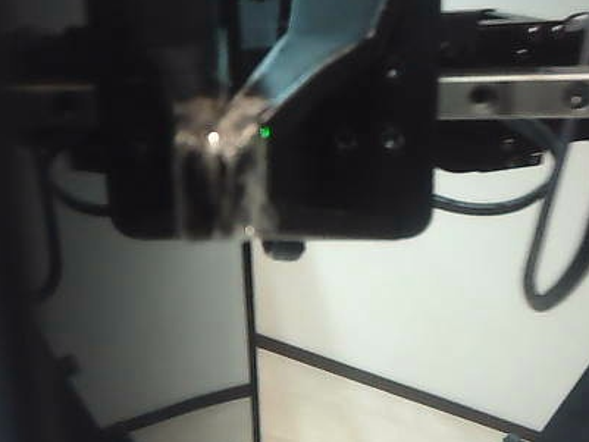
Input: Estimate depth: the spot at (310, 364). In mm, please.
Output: 2371 millimeters
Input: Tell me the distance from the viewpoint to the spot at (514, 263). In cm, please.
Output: 222.0 centimeters
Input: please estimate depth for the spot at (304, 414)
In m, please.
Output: 2.048 meters
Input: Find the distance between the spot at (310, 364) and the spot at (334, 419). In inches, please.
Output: 11.8 inches
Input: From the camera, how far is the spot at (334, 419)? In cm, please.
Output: 209.9 centimeters
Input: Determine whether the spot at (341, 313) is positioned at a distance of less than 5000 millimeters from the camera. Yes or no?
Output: Yes
